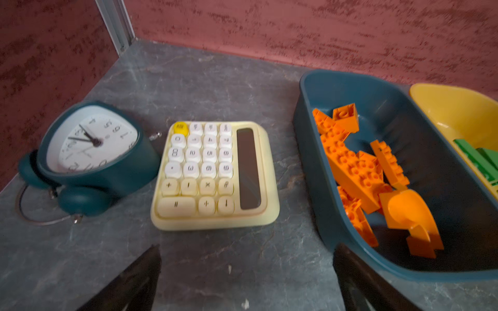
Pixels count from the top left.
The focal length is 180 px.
(1) Distance from the jaw tips to the teal clock at pixel <91, 151> along the approach axis, in m? A rough figure will do. Digits only.
Solution: 0.08
(2) Quick one: is the cream calculator at pixel <215, 175> leftward of the tool tip? (Y/N)
Solution: Y.
(3) Find how much the teal clock at pixel <91, 151> is above or below the end effector axis, per the wrist camera. (Unit: m) A rough figure will do. Digits only. Use signs: + is up.
Solution: 0.02
(4) Does aligning the hand with the teal clock at pixel <91, 151> involve moving right? (Y/N)
Solution: N.
(5) Where along the depth axis is the cream calculator at pixel <215, 175>, counting from the camera, in m? A rough figure will do. Digits only.
Solution: 0.19
